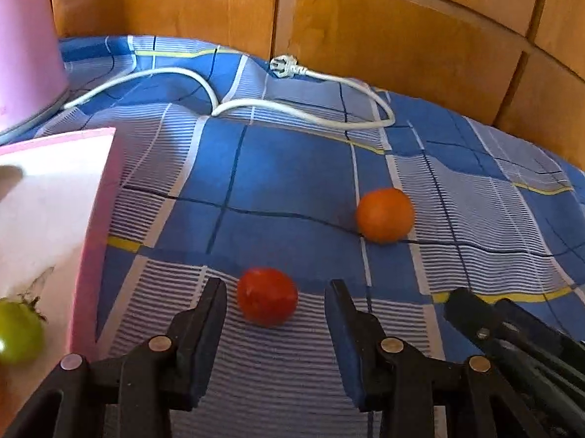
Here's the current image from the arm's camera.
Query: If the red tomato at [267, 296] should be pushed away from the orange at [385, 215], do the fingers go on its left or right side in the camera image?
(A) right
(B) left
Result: (A)
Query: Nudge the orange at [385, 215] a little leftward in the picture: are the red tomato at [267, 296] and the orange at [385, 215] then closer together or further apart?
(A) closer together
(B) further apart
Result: (A)
